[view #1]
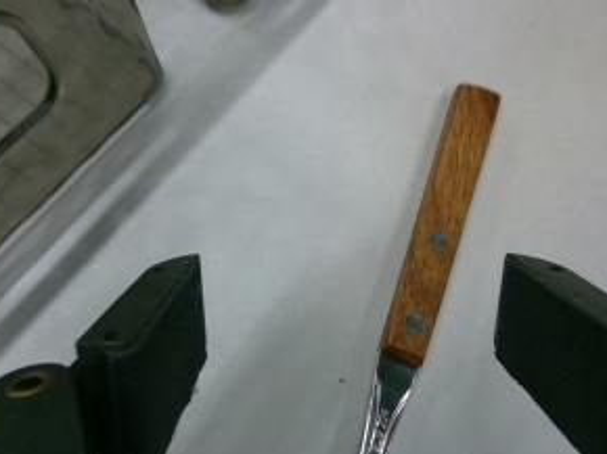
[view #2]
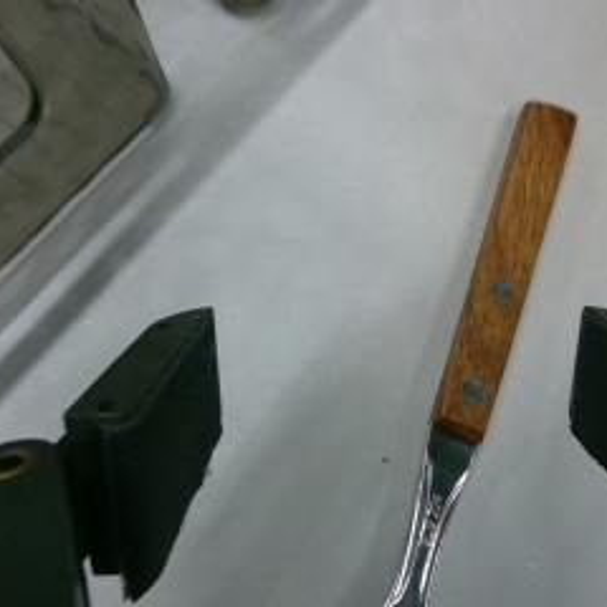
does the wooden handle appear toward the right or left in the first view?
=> right
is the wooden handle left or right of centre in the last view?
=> right
